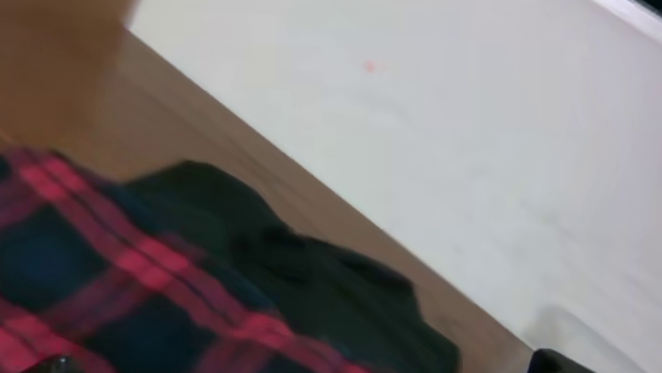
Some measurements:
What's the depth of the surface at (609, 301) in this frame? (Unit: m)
0.576 m
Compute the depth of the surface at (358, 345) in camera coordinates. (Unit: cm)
35.4 cm
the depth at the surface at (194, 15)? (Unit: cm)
65.6 cm
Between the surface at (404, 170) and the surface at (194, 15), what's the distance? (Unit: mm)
366 mm
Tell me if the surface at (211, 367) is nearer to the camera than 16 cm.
no
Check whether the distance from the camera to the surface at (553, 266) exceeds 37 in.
no
